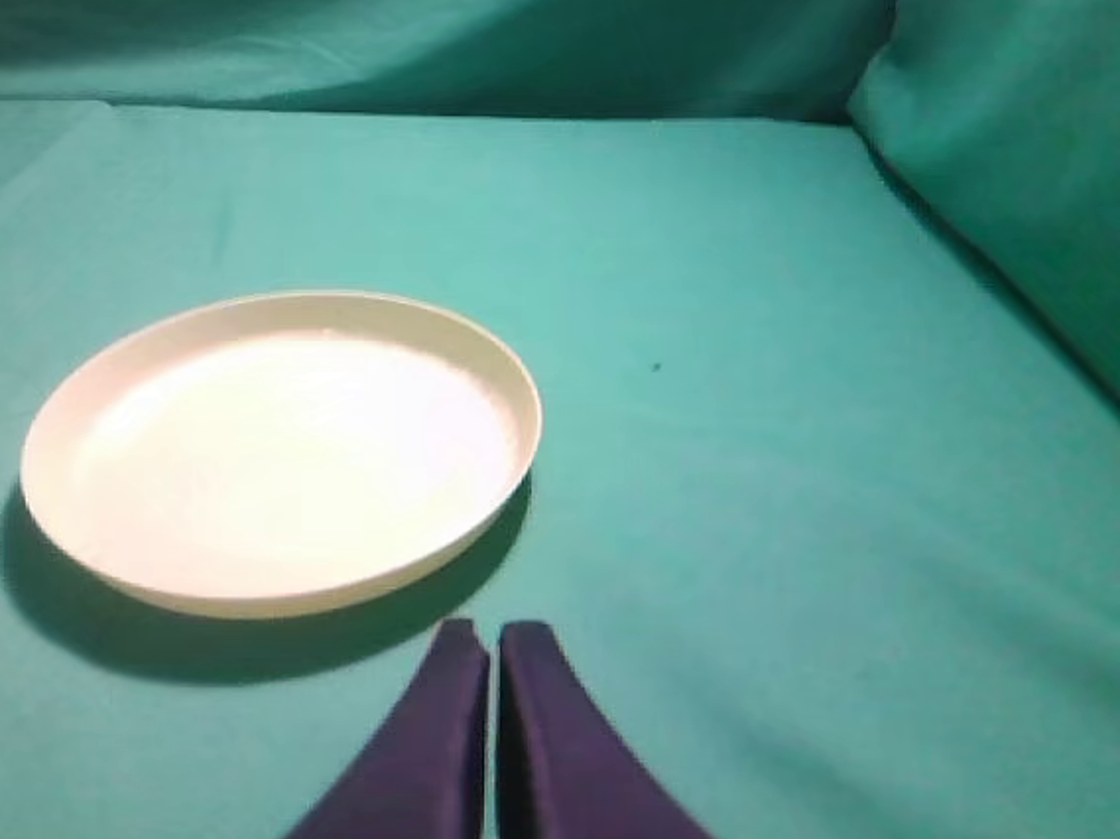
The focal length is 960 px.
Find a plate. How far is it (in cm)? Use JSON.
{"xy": [278, 446], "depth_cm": 37.6}
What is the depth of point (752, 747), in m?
0.269
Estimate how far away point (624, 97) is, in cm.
67.4
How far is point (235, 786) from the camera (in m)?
0.258
